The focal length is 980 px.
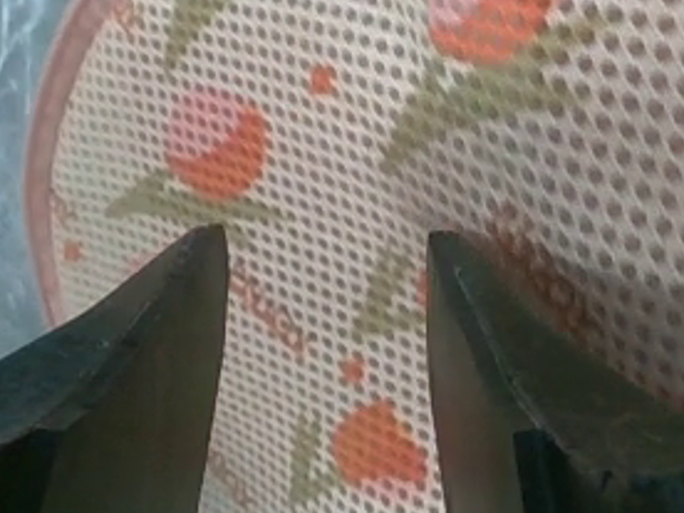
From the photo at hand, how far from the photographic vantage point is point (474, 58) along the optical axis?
0.422ft

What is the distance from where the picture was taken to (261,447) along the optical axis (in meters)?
0.210

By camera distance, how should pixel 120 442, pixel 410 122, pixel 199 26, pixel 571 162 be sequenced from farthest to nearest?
pixel 199 26 > pixel 410 122 > pixel 571 162 > pixel 120 442

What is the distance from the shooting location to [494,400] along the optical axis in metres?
0.085

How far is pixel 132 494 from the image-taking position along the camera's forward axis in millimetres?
95

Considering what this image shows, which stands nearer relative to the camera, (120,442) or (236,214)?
(120,442)

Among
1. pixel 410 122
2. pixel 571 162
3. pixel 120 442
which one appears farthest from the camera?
pixel 410 122

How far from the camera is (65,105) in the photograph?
205 millimetres

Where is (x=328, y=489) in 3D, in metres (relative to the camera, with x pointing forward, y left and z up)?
(0.197, 0.003, -0.045)

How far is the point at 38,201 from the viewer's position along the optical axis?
0.225 meters

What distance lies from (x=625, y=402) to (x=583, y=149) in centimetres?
4.4

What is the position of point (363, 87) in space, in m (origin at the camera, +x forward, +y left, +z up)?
(0.150, -0.003, 0.026)

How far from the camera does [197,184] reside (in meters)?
0.188

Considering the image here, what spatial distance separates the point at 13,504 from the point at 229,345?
13.8 centimetres

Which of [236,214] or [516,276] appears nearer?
[516,276]

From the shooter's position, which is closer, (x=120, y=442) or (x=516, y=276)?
(x=120, y=442)

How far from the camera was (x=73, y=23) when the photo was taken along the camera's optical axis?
19.3 centimetres

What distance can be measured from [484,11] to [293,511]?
0.401 feet

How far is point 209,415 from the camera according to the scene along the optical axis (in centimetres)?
13.8

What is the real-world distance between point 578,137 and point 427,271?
0.035 meters

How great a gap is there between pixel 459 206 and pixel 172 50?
0.223 ft

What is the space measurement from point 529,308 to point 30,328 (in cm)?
37.2

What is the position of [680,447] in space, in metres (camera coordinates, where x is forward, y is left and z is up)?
(0.071, -0.024, -0.013)
